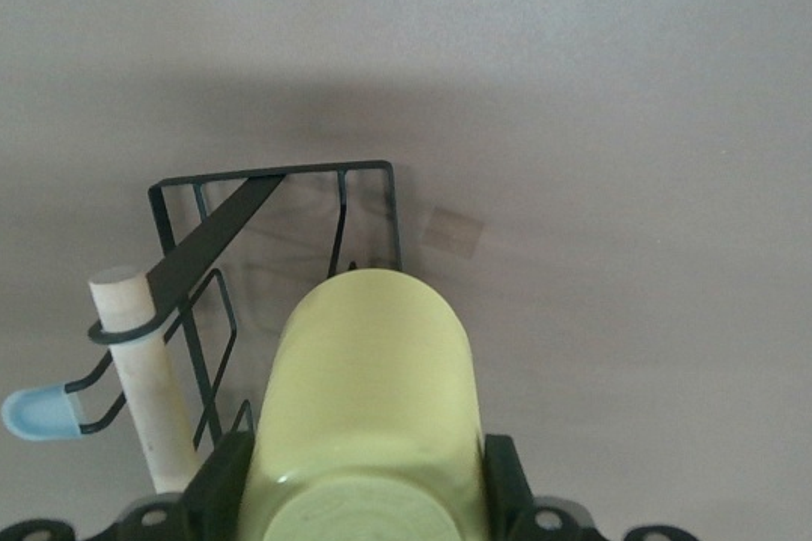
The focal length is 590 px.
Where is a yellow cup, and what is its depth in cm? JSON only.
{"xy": [365, 514], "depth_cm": 12.0}
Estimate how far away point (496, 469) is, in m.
0.133
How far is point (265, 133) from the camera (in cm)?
30.6
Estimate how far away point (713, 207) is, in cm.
31.6
